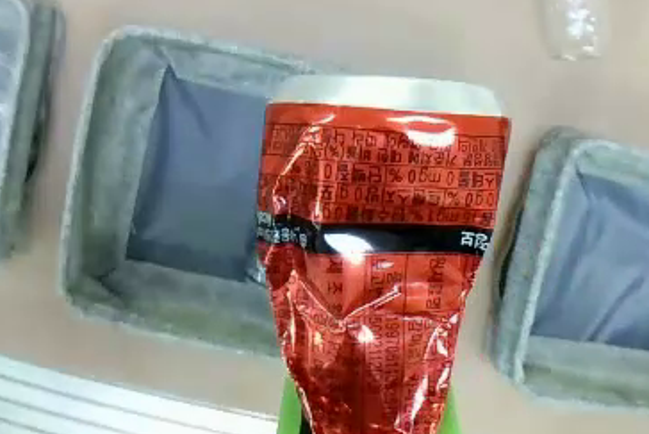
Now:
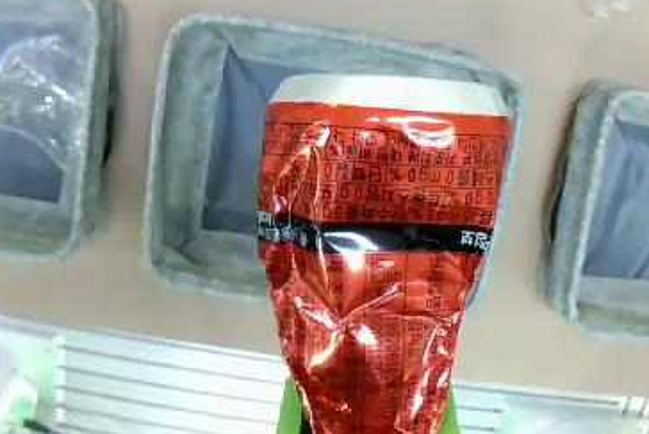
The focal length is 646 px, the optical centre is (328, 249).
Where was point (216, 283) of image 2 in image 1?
[134, 317]
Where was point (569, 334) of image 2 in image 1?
[514, 397]
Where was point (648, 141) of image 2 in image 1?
[610, 196]
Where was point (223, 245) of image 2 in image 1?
[148, 277]
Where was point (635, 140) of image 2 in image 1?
[597, 194]
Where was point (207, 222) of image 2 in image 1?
[132, 251]
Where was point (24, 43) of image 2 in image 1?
out of view
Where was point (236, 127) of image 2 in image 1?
[169, 153]
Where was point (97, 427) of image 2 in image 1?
out of view
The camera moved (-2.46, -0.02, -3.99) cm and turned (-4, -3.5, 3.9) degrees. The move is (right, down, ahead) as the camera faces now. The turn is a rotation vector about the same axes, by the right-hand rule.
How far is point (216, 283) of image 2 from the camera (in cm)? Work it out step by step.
Match in image 1: (134, 317)
Lens distortion: too large to triangulate
Estimated depth ~ 53.4 cm
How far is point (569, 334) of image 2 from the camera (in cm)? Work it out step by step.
Match in image 1: (514, 397)
Lens distortion: too large to triangulate
Estimated depth ~ 64.1 cm
